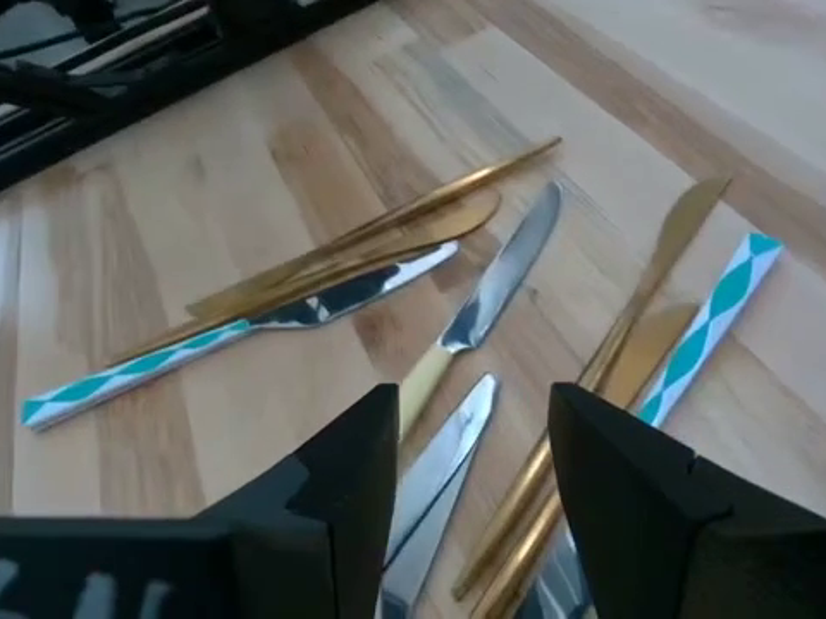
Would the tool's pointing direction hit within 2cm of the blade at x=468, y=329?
No.

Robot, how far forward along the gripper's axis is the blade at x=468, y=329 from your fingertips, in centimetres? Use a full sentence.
The axial distance from the jaws to the blade at x=468, y=329 is 13.5cm.

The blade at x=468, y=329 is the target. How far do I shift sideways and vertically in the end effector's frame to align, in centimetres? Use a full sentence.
The sideways and vertical offset from the gripper's axis to the blade at x=468, y=329 is 0.9cm right and 3.9cm down.

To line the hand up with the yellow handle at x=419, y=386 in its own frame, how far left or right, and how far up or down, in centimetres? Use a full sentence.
Aligning the claw with the yellow handle at x=419, y=386 in the tool frame takes 1.3cm left and 5.7cm down.

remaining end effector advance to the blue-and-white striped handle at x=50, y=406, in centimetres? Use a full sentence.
The along-axis distance from the fingertips to the blue-and-white striped handle at x=50, y=406 works out to 14.8cm.

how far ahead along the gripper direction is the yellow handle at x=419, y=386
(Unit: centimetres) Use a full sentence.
Along the gripper's pointing direction, the yellow handle at x=419, y=386 lies ahead of the fingertips by 11.6cm.

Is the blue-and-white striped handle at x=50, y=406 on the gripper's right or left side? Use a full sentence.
From the hand's current position, the blue-and-white striped handle at x=50, y=406 is to the left.

